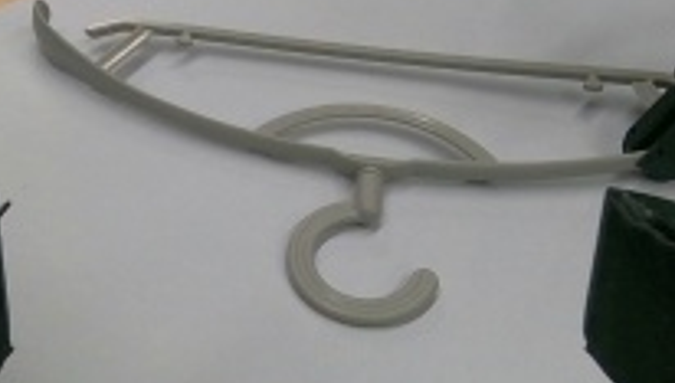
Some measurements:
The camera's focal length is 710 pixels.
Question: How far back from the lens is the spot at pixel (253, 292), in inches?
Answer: The spot at pixel (253, 292) sits about 11.5 inches away.

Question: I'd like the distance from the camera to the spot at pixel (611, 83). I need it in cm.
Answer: Its depth is about 42.9 centimeters.

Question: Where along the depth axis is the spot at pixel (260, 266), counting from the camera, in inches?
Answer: Looks like 12.0 inches.

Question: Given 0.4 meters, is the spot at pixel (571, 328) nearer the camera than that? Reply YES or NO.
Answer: YES.

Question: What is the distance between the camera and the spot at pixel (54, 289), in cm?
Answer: Maybe 28.0 centimeters.

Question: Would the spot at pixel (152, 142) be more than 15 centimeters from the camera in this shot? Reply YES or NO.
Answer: YES.

